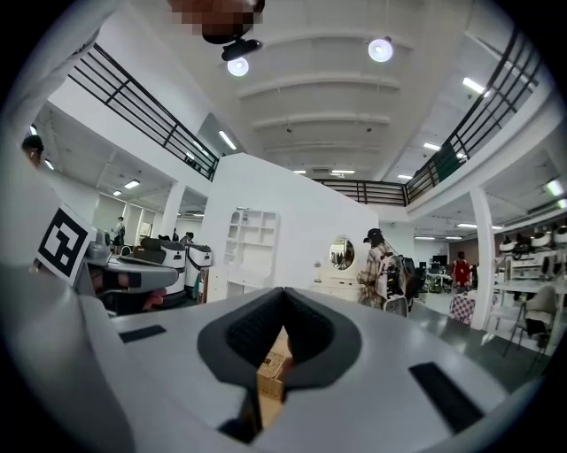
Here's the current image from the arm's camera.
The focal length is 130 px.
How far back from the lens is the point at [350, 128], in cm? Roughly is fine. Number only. 434
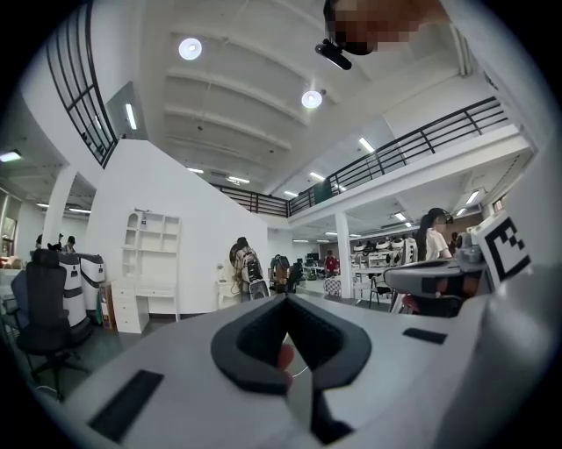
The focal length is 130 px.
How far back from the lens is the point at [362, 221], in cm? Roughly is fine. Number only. 508
